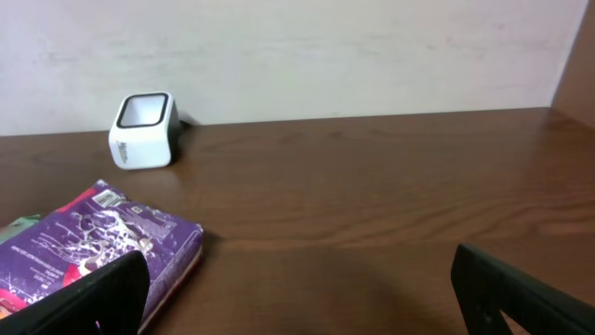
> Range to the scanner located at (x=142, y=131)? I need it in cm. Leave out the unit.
44.3
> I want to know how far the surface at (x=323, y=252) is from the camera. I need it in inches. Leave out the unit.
12.4
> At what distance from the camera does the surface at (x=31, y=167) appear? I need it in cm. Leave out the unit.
49.0
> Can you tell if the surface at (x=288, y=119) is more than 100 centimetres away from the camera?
no
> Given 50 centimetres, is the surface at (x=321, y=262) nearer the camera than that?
yes
